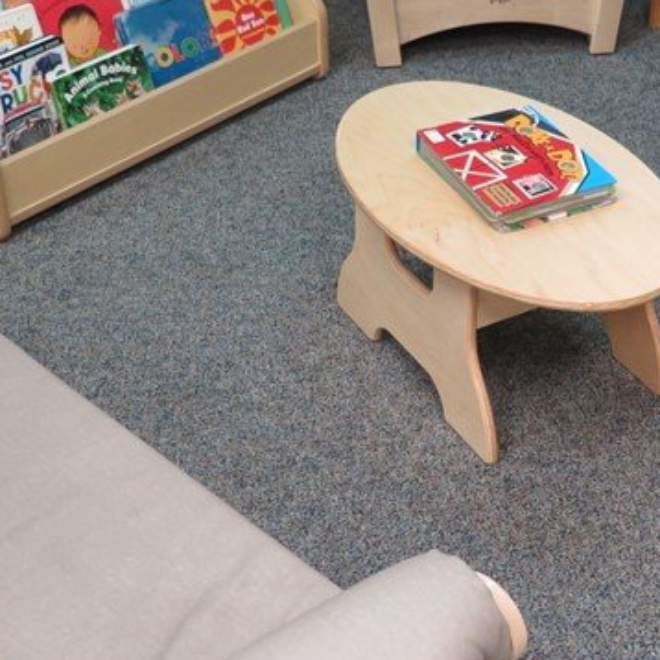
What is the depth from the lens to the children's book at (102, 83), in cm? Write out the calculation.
Opposite edges: (52, 107), (148, 66)
Actual span across the view ≈ 21.2 cm
Span in pixels = √((148 - 52)² + (107 - 66)²) = 104 px
Focal length ≈ 1460 px
Depth = focal length × actual span / span in pixels = 1460 × 21.2 / 104 = 297.6 cm
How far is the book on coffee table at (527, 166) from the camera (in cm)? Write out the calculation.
Opposite edges: (415, 136), (614, 195)
Actual span across the view ≈ 35.1 cm
Span in pixels = √((614 - 415)² + (195 - 136)²) = 208 px
Depth = focal length × actual span / span in pixels = 1460 × 35.1 / 208 = 246.4 cm
